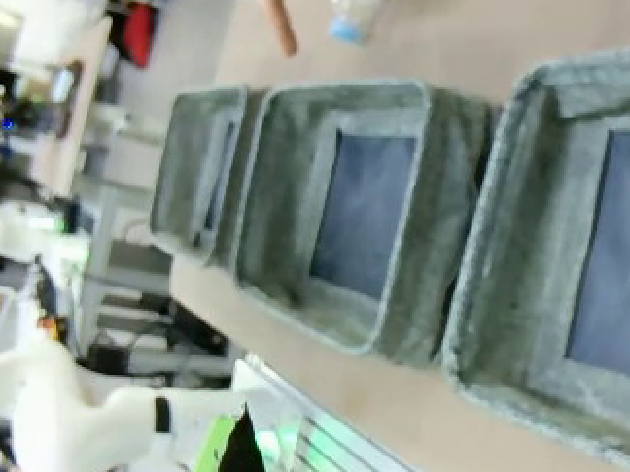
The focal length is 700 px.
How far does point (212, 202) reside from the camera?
3.456 ft

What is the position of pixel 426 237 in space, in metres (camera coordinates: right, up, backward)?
(0.084, -0.001, -0.532)

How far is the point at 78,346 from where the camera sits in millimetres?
2181

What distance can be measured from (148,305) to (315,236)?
2113mm

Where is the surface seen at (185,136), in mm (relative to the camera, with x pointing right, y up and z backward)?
(-197, 147, -1057)

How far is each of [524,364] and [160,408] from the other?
652 millimetres

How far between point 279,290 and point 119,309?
2.045 meters

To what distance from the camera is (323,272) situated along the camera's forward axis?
2.434ft

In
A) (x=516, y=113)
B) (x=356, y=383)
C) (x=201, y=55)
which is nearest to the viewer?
(x=516, y=113)

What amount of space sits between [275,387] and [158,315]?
5.780ft

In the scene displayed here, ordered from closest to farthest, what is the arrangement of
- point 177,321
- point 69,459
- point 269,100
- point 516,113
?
point 516,113 < point 269,100 < point 69,459 < point 177,321

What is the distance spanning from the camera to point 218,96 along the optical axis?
981mm

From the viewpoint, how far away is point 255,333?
34.32 inches

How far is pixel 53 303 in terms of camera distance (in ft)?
7.498

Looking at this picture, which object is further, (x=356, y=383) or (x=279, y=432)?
(x=279, y=432)

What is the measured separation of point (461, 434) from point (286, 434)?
21.19 inches

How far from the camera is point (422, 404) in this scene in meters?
0.579

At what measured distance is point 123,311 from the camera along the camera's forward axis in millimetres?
2684

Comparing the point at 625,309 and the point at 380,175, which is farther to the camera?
the point at 380,175

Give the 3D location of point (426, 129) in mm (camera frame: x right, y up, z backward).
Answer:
(81, 79, -516)

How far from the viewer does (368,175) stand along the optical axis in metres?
0.699

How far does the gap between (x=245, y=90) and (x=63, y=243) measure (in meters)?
1.651

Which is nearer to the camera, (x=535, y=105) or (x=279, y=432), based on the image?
(x=535, y=105)
